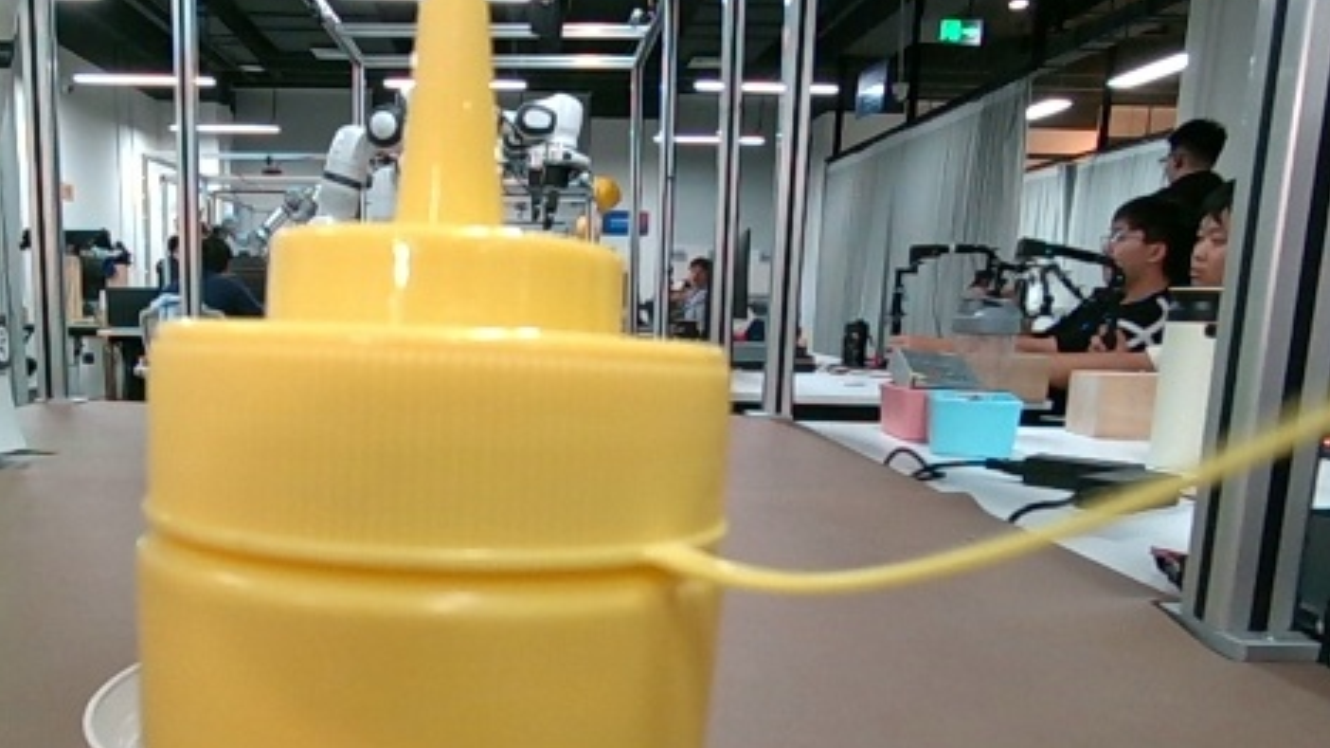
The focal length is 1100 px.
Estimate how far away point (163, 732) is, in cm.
10.1
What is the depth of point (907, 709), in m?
0.468
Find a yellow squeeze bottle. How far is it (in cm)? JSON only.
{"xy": [424, 672], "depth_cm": 8.9}
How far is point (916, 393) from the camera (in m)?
1.463
